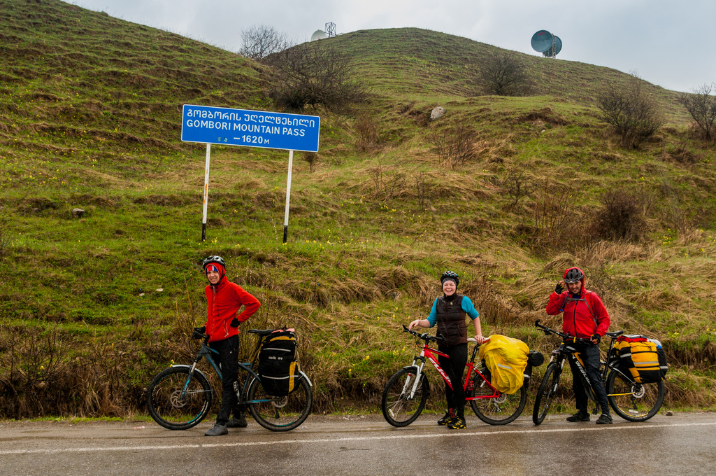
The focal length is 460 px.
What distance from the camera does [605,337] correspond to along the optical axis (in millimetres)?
9266

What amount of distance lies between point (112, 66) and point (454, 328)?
91.4ft

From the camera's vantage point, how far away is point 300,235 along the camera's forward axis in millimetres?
13266

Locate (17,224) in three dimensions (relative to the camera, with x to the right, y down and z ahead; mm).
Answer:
(-8329, -333, 11258)

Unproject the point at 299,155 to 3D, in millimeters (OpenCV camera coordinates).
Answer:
(-2883, -4057, 22750)

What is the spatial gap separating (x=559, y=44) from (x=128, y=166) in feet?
216

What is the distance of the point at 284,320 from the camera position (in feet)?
27.1

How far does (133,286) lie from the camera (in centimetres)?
923

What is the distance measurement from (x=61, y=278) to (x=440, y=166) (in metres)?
15.0

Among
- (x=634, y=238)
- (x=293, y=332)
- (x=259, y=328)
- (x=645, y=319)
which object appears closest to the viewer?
(x=293, y=332)

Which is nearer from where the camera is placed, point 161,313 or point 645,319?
point 161,313

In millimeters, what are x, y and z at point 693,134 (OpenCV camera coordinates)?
(17123, -5303, 23531)

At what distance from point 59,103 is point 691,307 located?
24851 millimetres

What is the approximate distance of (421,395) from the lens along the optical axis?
6.34 m

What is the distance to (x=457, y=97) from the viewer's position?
3656 cm

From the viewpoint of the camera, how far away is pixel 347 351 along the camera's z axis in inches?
320

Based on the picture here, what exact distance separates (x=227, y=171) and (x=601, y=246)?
13740 mm

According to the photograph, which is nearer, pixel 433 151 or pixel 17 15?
pixel 433 151

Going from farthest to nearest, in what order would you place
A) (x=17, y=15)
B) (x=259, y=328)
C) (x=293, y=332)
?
(x=17, y=15), (x=259, y=328), (x=293, y=332)

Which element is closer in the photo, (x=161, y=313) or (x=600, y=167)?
(x=161, y=313)

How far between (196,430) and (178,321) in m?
2.36

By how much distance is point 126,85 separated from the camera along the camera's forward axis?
25.0 metres

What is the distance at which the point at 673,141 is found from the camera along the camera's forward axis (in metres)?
23.2
